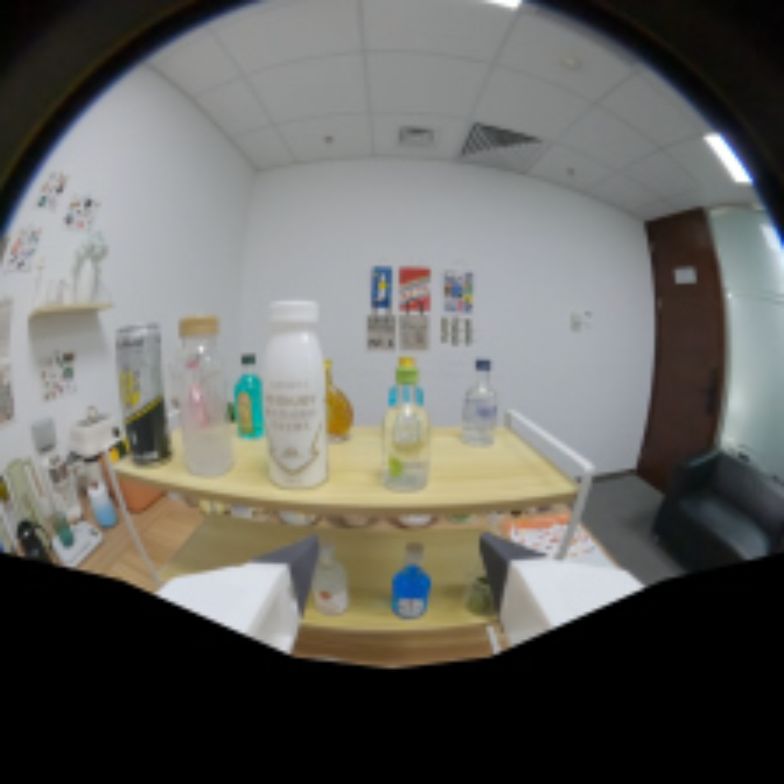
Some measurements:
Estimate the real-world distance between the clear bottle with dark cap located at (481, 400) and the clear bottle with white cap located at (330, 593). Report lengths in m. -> 0.263 m
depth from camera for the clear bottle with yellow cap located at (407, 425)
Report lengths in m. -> 0.231 m
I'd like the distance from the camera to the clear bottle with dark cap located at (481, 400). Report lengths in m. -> 0.329 m
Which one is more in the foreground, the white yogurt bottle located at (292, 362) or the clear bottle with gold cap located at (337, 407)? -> The white yogurt bottle
